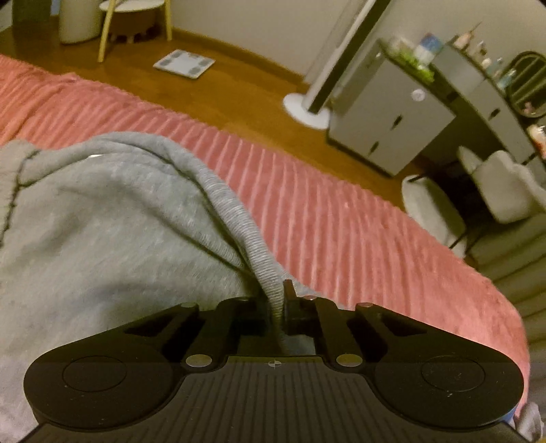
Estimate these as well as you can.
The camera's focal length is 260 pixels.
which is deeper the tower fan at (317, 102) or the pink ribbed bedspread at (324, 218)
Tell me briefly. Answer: My answer is the tower fan.
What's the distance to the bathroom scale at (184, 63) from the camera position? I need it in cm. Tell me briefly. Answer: 109.6 cm.
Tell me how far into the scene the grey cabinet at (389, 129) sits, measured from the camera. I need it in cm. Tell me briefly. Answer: It's 100.7 cm away.
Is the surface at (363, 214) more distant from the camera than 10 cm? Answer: Yes.
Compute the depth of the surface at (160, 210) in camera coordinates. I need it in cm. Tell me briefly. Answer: Depth: 14.1 cm.
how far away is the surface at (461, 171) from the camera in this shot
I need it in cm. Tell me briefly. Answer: I'd say 120.2 cm.
